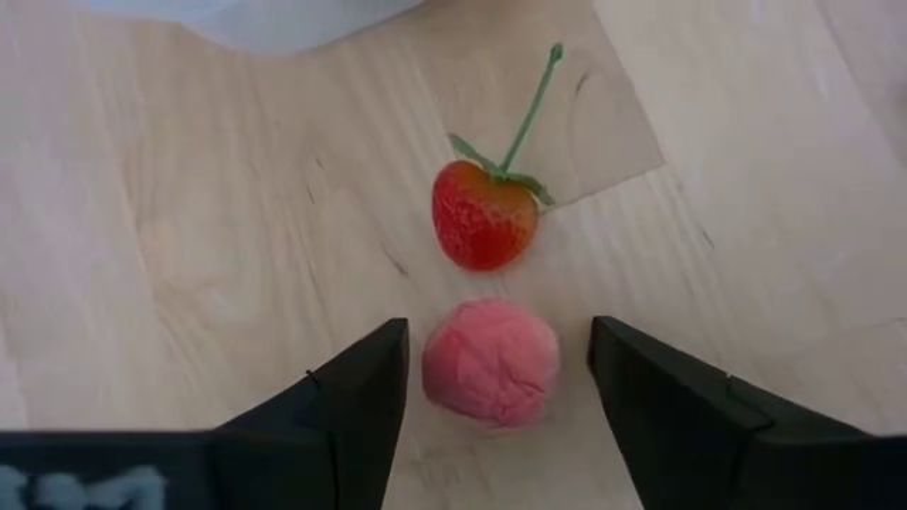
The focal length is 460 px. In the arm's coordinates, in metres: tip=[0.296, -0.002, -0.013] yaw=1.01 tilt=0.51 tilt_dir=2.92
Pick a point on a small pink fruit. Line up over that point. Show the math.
Small pink fruit: pixel (491, 363)
Spot straight below the gripper: (499, 334)
Offset right in the image ≈ 0.000 m
Offset up in the image ≈ -0.005 m
Image right, in the arm's axes = (cos(yaw), sin(yaw)) = (cos(1.01), sin(1.01)) = (0.532, 0.847)
Image up, in the arm's axes = (-sin(yaw), cos(yaw)) = (-0.847, 0.532)
Move = offset right × image right + offset up × image up = 0.000 × (0.532, 0.847) + (-0.005) × (-0.847, 0.532) = (0.004, -0.003) m
Target = tip + move = (0.296, -0.002) + (0.004, -0.003) = (0.300, -0.005) m
Length of the move = √(0.004² + (-0.003)²) = 0.005 m
Lined up to begin with (within 0.02 m)? 0.005 < 0.02, so yes
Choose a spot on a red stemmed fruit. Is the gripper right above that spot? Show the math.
Red stemmed fruit: pixel (483, 214)
Spot straight below the gripper: (499, 334)
Offset right in the image ≈ -0.002 m
Offset up in the image ≈ 0.026 m
Image right, in the arm's axes = (cos(yaw), sin(yaw)) = (cos(1.01), sin(1.01)) = (0.532, 0.847)
Image up, in the arm's axes = (-sin(yaw), cos(yaw)) = (-0.847, 0.532)
Move = offset right × image right + offset up × image up = -0.002 × (0.532, 0.847) + 0.026 × (-0.847, 0.532) = (-0.023, 0.012) m
Target = tip + move = (0.296, -0.002) + (-0.023, 0.012) = (0.273, 0.010) m
Length of the move = √((-0.023)² + 0.012²) = 0.026 m
Lined up (within 0.02 m)? 0.026 ≥ 0.02, so no
